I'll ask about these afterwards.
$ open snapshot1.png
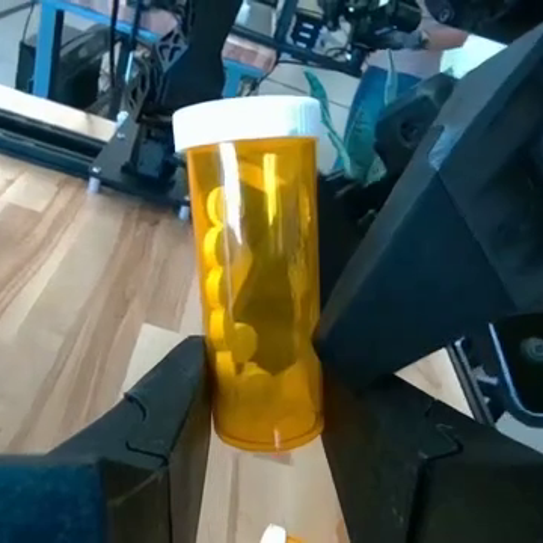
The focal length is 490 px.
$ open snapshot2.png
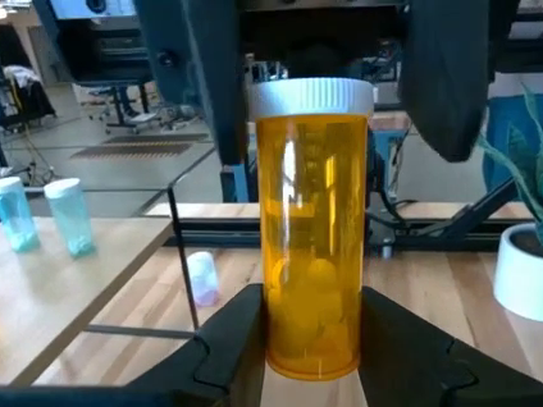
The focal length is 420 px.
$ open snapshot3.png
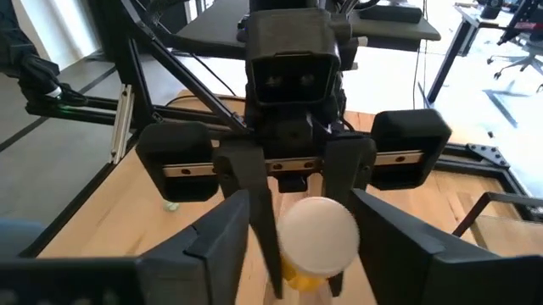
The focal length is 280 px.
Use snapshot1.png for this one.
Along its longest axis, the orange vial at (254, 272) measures 64 millimetres.
